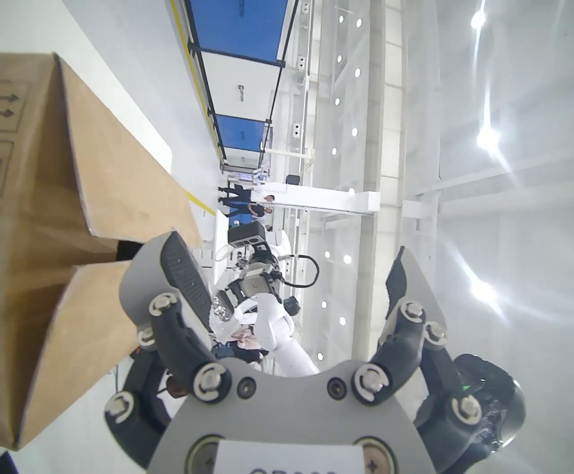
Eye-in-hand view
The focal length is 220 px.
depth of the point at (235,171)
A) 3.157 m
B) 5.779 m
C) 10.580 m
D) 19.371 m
B)

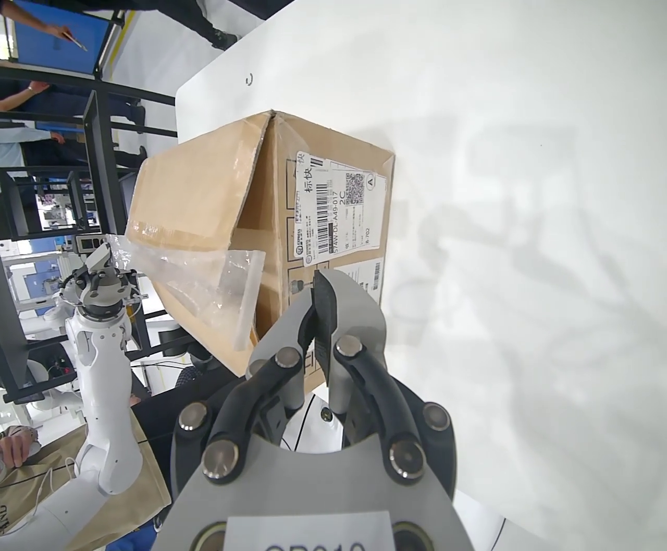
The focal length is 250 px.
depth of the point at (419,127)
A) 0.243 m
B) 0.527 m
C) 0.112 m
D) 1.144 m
A)

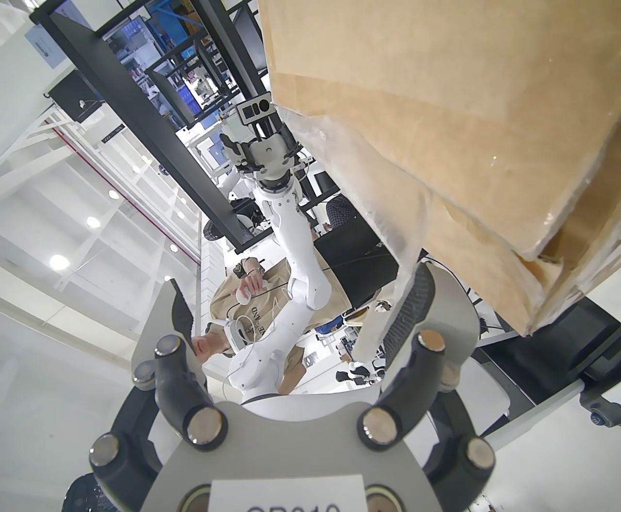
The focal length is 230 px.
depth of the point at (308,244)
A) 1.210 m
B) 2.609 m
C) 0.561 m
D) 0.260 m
C)

